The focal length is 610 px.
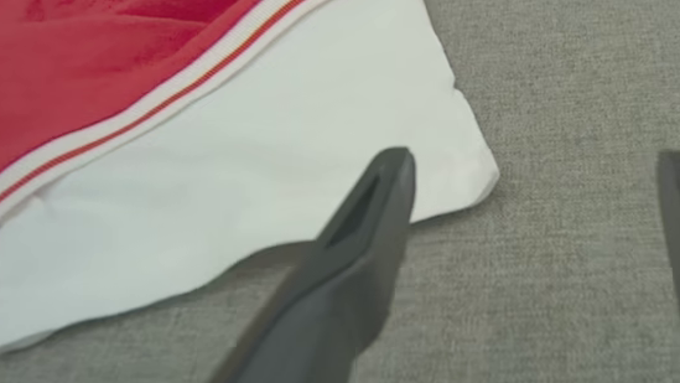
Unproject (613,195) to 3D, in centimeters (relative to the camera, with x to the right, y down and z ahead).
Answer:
(6.8, 0.2, 14.5)

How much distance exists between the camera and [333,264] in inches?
3.37

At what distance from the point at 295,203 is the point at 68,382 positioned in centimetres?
6.4

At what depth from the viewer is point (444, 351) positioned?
136 mm

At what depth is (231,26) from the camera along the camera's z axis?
22.9 centimetres

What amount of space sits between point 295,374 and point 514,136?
115 millimetres

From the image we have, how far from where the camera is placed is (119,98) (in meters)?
0.222

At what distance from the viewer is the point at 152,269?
17.6 centimetres

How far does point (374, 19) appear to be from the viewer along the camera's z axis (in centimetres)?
21.6

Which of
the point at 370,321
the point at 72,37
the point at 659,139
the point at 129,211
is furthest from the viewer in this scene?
the point at 72,37

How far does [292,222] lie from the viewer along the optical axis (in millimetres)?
169

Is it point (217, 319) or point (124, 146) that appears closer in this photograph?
point (217, 319)

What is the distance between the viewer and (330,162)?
0.180 m

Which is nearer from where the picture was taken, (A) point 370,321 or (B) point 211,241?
(A) point 370,321

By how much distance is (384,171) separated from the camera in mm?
100

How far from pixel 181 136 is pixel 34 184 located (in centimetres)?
4.3

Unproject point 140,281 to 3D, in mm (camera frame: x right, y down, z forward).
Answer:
(-48, 22, 175)

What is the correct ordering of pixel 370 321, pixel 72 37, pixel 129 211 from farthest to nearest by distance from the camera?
pixel 72 37 > pixel 129 211 > pixel 370 321

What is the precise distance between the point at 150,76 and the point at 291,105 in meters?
0.056

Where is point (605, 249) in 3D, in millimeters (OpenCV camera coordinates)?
(61, 15, 137)

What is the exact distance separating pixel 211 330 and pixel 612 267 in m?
0.095

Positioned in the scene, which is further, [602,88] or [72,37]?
[72,37]

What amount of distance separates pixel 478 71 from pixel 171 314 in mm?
110
